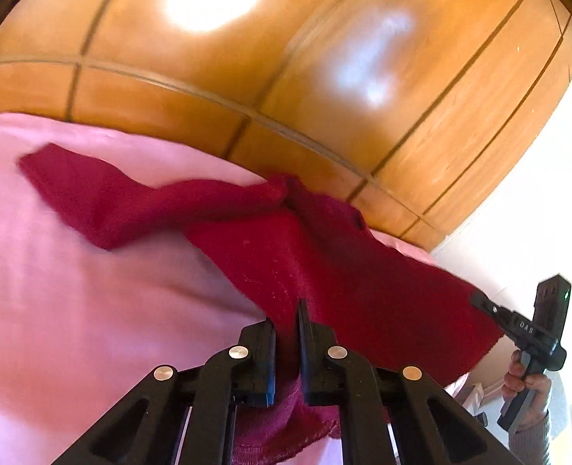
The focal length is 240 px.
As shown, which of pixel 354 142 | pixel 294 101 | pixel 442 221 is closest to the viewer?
pixel 294 101

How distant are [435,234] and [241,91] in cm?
106.1

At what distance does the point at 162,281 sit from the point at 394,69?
61.9 centimetres

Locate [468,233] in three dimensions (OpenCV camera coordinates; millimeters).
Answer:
(921, -11, 969)

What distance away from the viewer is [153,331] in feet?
0.778

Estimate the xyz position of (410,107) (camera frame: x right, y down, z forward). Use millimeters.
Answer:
(324, -333, 513)

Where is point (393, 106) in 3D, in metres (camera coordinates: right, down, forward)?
(0.270, -0.321, 0.508)

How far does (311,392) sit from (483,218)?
1286 mm

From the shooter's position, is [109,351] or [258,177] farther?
[258,177]

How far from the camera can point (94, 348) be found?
0.182m

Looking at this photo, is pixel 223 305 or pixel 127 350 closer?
pixel 127 350

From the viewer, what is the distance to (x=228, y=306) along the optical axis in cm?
31.0

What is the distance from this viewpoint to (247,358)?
0.239 ft

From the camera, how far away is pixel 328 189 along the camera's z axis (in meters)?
0.687

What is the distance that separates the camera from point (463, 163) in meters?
0.691

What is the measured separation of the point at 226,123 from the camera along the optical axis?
1.547ft

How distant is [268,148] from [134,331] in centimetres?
46.8

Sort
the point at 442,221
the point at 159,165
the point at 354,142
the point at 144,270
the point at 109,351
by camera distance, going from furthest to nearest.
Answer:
the point at 442,221, the point at 354,142, the point at 159,165, the point at 144,270, the point at 109,351

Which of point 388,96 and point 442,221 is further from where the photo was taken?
point 442,221

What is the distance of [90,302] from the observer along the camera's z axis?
8.20 inches

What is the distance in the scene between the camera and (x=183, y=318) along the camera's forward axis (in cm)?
26.6

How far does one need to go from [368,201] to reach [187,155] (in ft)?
1.849

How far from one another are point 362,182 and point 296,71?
38.8cm
